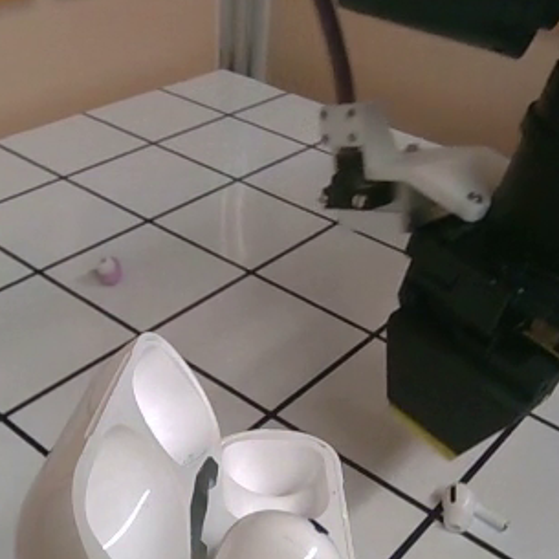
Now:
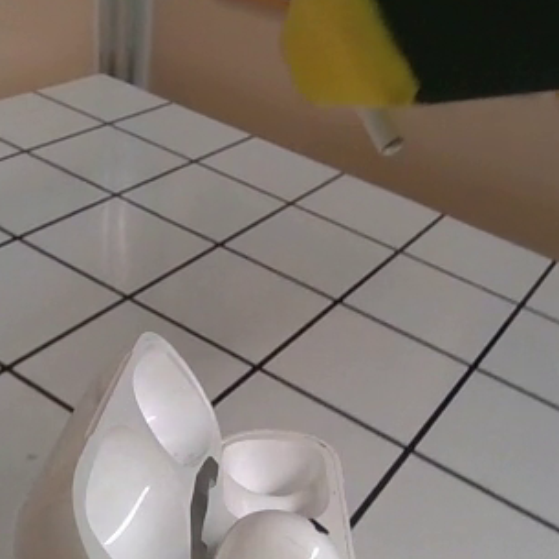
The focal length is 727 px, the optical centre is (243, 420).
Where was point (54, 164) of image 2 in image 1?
[179, 153]
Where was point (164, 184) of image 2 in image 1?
[282, 168]
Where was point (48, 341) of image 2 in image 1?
[179, 312]
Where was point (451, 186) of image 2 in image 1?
out of view
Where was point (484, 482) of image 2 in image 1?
out of view
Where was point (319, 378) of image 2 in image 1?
hidden
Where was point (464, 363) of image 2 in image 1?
out of view
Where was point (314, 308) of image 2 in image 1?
hidden
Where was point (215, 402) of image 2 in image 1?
[334, 366]
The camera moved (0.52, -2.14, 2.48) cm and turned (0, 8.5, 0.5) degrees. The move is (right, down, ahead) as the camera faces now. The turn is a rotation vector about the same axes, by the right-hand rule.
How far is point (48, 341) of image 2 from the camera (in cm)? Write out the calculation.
In image 1: (179, 312)
Lens distortion: small
Without the rotation = (179, 312) rotated by (0, -8.5, -0.5) degrees = (67, 310)
Disparity in y = 310 - 341 = -31 px
Pixels from centre = 310 - 420 = -110 px
Depth = (focal length * move down - pixels from centre * move ahead) / disparity = (727 * (-2.14) - (-110) * 2.48) / (-31) = (-1555.78 - (-272.8)) / (-31) = -1282.98 / (-31) = 41.4 cm
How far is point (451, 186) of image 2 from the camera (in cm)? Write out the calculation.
In image 1: out of view, so can't triangulate
Estimated depth ≈ 66.7 cm
